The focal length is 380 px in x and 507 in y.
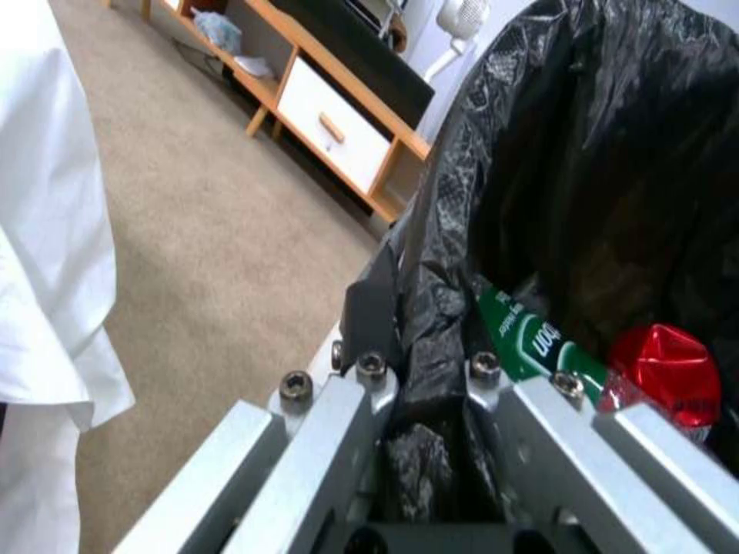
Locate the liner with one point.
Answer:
[600, 155]

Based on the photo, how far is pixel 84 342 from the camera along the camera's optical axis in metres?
0.27

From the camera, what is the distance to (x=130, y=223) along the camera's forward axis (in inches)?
34.44

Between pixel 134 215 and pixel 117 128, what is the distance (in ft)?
1.03

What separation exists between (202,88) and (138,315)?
1165 millimetres

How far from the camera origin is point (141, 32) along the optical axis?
63.53 inches

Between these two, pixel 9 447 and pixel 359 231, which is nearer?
pixel 9 447

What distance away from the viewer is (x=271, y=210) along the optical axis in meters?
1.32

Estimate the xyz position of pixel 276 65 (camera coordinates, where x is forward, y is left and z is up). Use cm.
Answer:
(170.7, 42.5, 71.8)

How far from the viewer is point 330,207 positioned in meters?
1.65

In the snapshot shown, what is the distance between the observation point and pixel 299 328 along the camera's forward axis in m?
1.00

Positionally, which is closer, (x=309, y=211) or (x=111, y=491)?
(x=111, y=491)

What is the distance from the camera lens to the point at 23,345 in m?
0.20

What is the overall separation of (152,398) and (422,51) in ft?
13.14

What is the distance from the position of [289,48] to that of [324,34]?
182 mm

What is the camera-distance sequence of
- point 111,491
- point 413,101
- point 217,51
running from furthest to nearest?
1. point 413,101
2. point 217,51
3. point 111,491

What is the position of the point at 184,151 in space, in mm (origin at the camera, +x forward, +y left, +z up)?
(1218, 606, 302)

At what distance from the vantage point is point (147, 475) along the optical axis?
0.57 m
